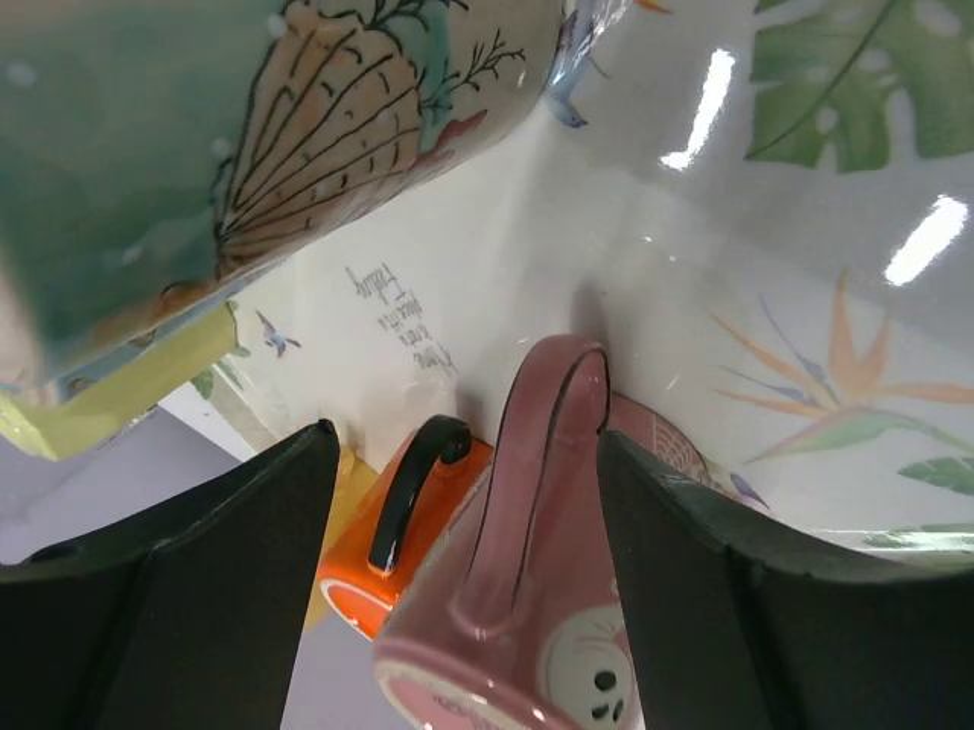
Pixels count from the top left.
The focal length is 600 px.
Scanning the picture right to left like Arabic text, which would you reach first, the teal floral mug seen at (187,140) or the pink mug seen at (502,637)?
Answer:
The pink mug.
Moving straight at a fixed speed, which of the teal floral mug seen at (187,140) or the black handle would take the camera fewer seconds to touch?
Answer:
The teal floral mug.
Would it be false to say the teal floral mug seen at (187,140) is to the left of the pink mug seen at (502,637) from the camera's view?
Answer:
No.
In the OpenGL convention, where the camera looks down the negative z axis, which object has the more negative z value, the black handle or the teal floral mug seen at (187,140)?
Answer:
The black handle.
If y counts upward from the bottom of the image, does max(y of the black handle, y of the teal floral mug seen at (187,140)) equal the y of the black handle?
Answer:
No.
